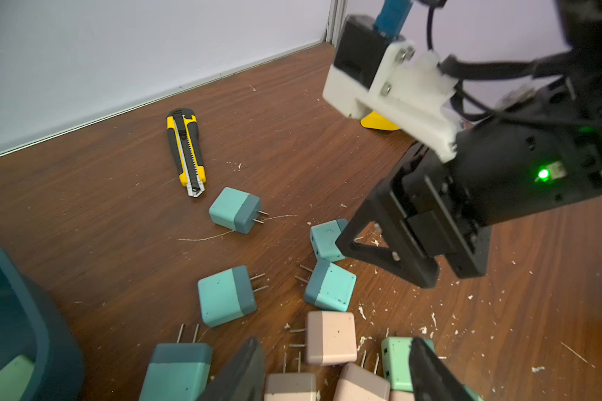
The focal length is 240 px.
Question: To push the teal plug at x=177, y=373 toward the mint green cube-shaped plastic plug at x=332, y=282, should I put my hand on the left or right side of the teal plug at x=177, y=373, as seen from the camera?
Answer: Left.

Question: Would nudging the teal plug at x=177, y=373 leftward in the camera's view give it more room from the mint green cube-shaped plastic plug at x=332, y=282?
Answer: Yes.

Question: With y measured downward from the top of the image, whose center has the lower y number, the mint green cube-shaped plastic plug at x=332, y=282 or the teal plug at x=177, y=373?
Answer: The mint green cube-shaped plastic plug.

